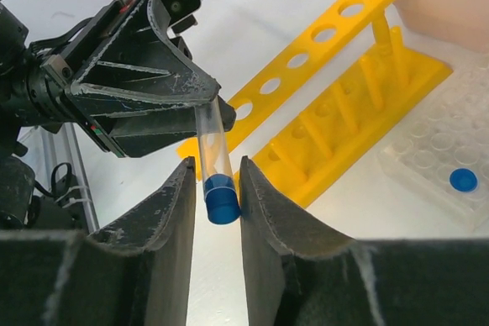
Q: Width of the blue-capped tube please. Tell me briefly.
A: The span of the blue-capped tube from edge to edge is 1.2 centimetres.
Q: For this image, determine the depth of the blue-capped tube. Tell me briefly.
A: The estimated depth of the blue-capped tube from the camera is 14.1 centimetres.
